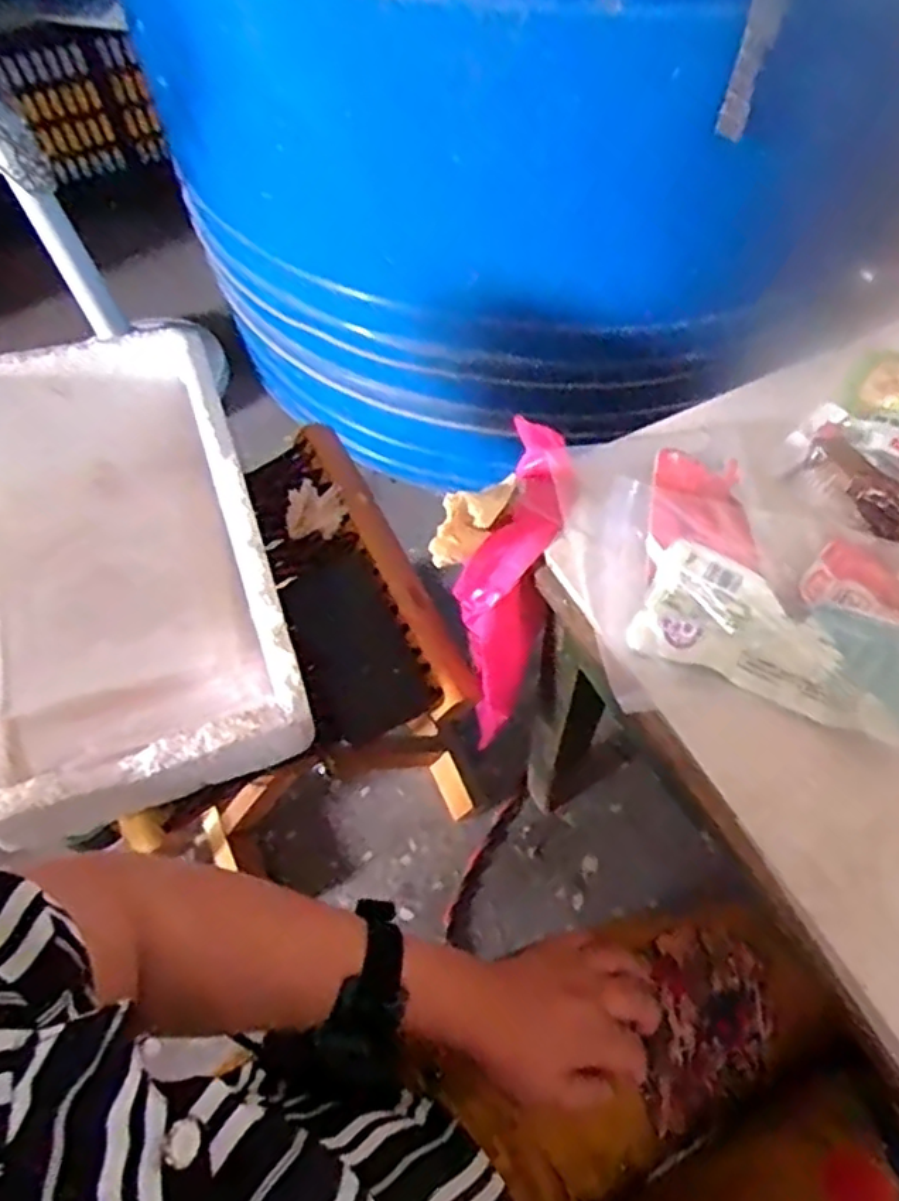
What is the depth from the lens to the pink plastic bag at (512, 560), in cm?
61.1
